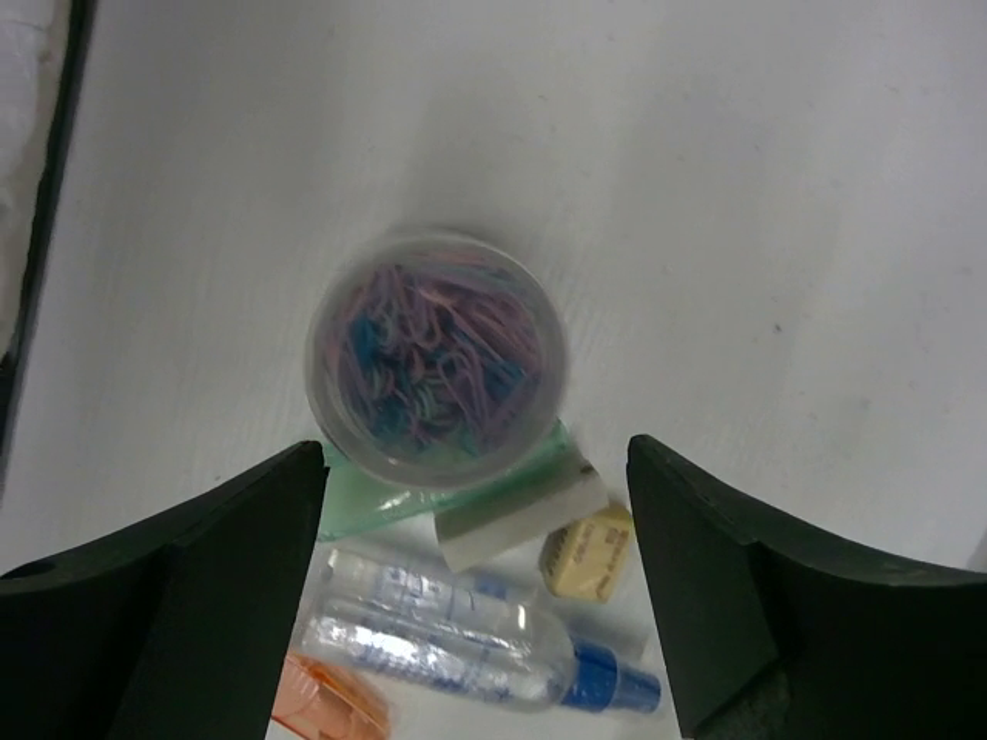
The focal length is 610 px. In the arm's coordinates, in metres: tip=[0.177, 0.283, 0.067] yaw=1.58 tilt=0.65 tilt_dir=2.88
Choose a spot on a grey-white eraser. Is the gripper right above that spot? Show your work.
Grey-white eraser: at (517, 517)
Going straight down, the gripper lands at: (474, 451)
Offset right in the image ~ 0.017 m
Offset up in the image ~ -0.034 m
Image right, in the arm's axes = (cos(yaw), sin(yaw)) = (cos(1.58), sin(1.58)) = (-0.009, 1.000)
Image up, in the arm's axes = (-sin(yaw), cos(yaw)) = (-1.000, -0.009)
Move = offset right * image right + offset up * image up = 0.017 * (-0.009, 1.000) + (-0.034) * (-1.000, -0.009) = (0.034, 0.017) m
New position = tip + move = (0.177, 0.283) + (0.034, 0.017) = (0.211, 0.300) m
Distance to move = sqrt(0.034**2 + 0.017**2) = 0.038 m
Lined up (within 0.02 m)? 0.038 >= 0.02, so no
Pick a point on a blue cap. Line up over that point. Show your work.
Blue cap: at (596, 677)
Going straight down, the gripper lands at: (474, 451)
Offset right in the image ~ 0.043 m
Offset up in the image ~ -0.094 m
Image right, in the arm's axes = (cos(yaw), sin(yaw)) = (cos(1.58), sin(1.58)) = (-0.009, 1.000)
Image up, in the arm's axes = (-sin(yaw), cos(yaw)) = (-1.000, -0.009)
Move = offset right * image right + offset up * image up = 0.043 * (-0.009, 1.000) + (-0.094) * (-1.000, -0.009) = (0.094, 0.044) m
New position = tip + move = (0.177, 0.283) + (0.094, 0.044) = (0.271, 0.327) m
Distance to move = sqrt(0.094**2 + 0.044**2) = 0.104 m
Lined up already (within 0.02 m)? 0.104 >= 0.02, so no
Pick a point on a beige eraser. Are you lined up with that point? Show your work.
Beige eraser: at (589, 555)
Going straight down, the gripper lands at: (474, 451)
Offset right in the image ~ 0.043 m
Offset up in the image ~ -0.053 m
Image right, in the arm's axes = (cos(yaw), sin(yaw)) = (cos(1.58), sin(1.58)) = (-0.009, 1.000)
Image up, in the arm's axes = (-sin(yaw), cos(yaw)) = (-1.000, -0.009)
Move = offset right * image right + offset up * image up = 0.043 * (-0.009, 1.000) + (-0.053) * (-1.000, -0.009) = (0.053, 0.043) m
New position = tip + move = (0.177, 0.283) + (0.053, 0.043) = (0.230, 0.326) m
Distance to move = sqrt(0.053**2 + 0.043**2) = 0.068 m
Lined up (within 0.02 m)? 0.068 >= 0.02, so no
